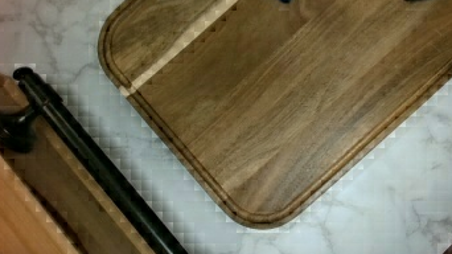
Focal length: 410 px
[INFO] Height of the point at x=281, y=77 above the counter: 1.8cm
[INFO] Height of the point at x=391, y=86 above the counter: 1.6cm
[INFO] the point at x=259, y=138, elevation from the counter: 1.7cm
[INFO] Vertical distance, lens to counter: 46.3cm
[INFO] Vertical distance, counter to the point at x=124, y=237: 3.4cm
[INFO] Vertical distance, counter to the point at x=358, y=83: 1.7cm
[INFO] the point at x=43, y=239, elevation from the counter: 13.2cm
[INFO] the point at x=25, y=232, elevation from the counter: 13.2cm
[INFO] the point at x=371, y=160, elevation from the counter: 0.0cm
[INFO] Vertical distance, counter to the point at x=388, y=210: 0.0cm
